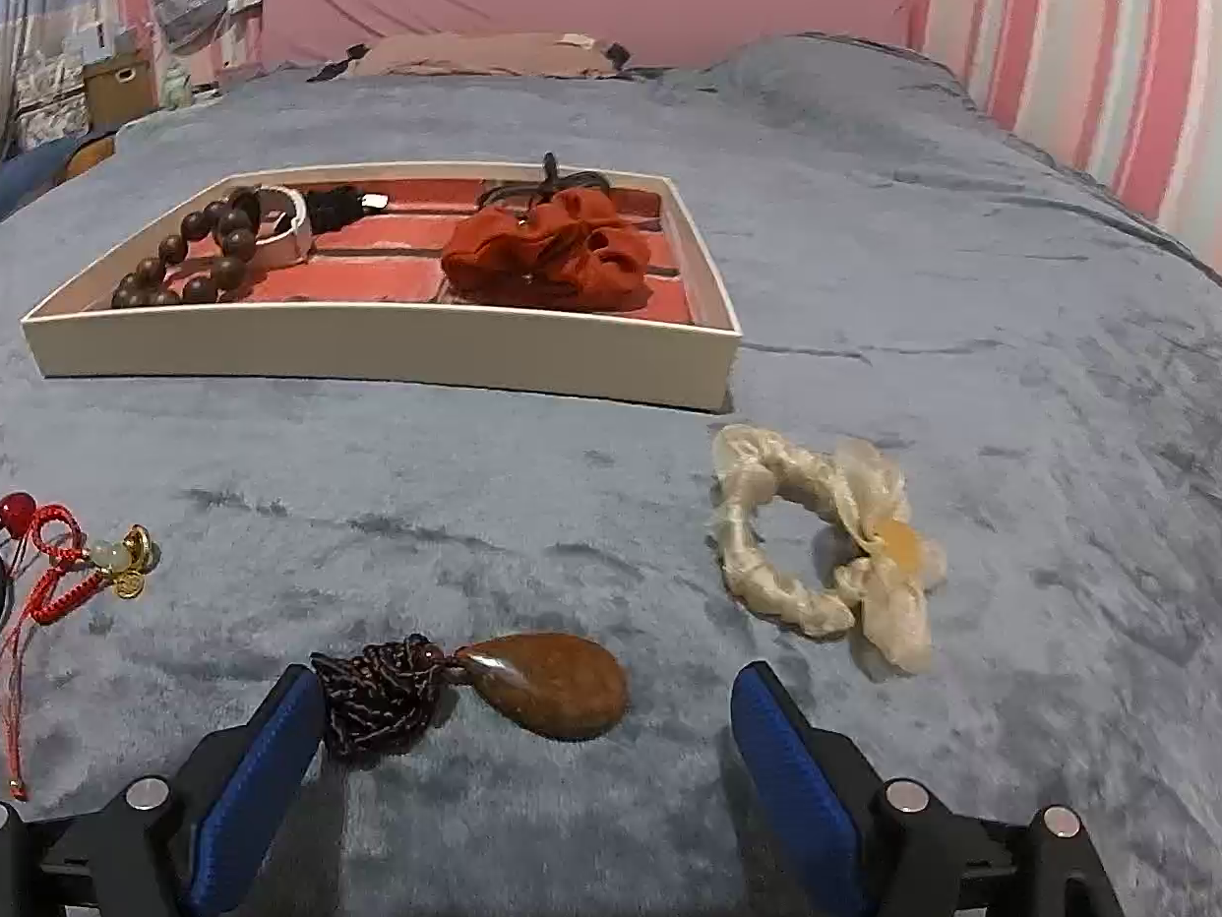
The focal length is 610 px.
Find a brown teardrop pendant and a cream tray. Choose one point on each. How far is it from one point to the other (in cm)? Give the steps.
Brown teardrop pendant: at (544, 685), depth ≈ 13.4 cm
Cream tray: at (375, 348), depth ≈ 21.7 cm
Offset in the image plane ≈ 11.7 cm
Depth offset = 21.7 - 13.4 = 8.3 cm
Straight-line distance = sqrt(offset in the image plane^2 + depth offset^2) = sqrt(11.7^2 + 8.3^2) = 14.3 cm
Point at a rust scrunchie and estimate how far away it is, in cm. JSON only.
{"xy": [551, 257], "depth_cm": 25.4}
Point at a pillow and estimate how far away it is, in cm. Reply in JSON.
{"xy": [481, 56], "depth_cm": 121.9}
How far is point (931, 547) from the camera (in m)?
0.171
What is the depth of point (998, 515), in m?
0.188
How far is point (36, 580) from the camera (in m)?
0.150
